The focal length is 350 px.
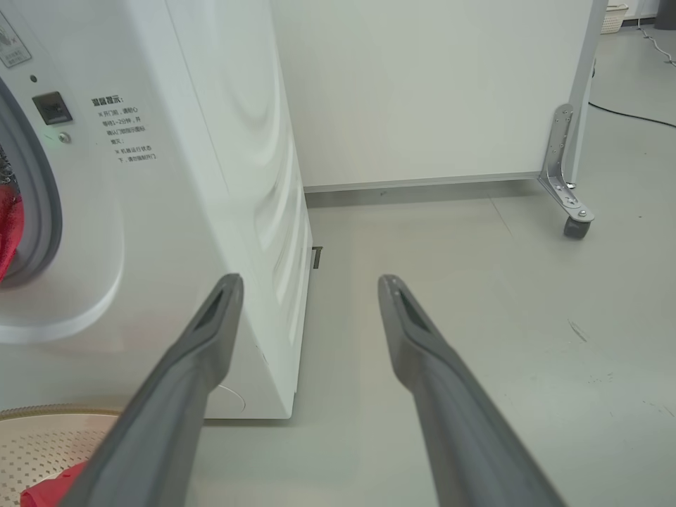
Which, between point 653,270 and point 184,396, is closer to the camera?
point 184,396

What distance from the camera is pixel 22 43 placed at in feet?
0.623

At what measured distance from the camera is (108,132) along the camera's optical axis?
212 mm

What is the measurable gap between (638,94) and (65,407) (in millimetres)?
1952

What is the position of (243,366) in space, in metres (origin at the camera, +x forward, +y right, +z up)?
(0.386, -0.108, -0.129)

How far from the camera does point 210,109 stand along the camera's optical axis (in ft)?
0.877

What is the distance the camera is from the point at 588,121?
1238 millimetres

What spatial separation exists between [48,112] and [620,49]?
254.2 cm

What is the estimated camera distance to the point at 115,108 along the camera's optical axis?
0.203m

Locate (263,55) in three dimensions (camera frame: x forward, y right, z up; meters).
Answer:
(0.456, -0.101, 0.266)

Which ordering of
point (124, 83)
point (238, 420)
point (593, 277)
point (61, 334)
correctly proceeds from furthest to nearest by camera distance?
point (593, 277) → point (238, 420) → point (61, 334) → point (124, 83)

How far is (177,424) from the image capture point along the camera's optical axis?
0.190 ft

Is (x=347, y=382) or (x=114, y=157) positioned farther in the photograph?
(x=347, y=382)

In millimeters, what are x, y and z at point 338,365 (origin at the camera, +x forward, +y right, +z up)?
(570, -1, -183)

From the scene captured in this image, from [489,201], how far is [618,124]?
67.1cm

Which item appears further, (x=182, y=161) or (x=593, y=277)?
(x=593, y=277)

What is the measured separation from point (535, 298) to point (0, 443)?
0.842 metres

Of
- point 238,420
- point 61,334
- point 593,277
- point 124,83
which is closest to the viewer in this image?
point 124,83

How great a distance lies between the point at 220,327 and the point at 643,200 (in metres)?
1.080

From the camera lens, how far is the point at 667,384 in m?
0.512

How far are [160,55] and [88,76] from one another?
4.5 centimetres

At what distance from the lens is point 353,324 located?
63.7 centimetres

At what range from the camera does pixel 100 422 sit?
1.267ft
